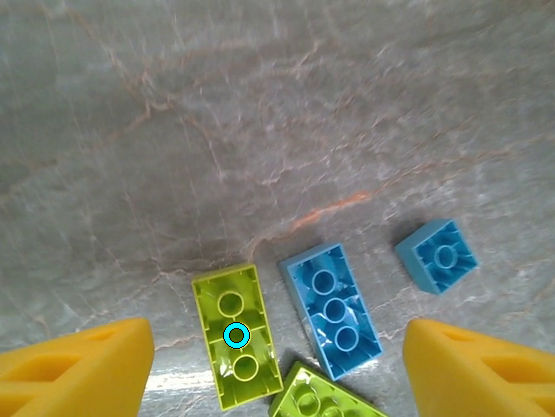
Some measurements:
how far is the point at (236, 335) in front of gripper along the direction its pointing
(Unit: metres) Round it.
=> 0.06
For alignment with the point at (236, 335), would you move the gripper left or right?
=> left
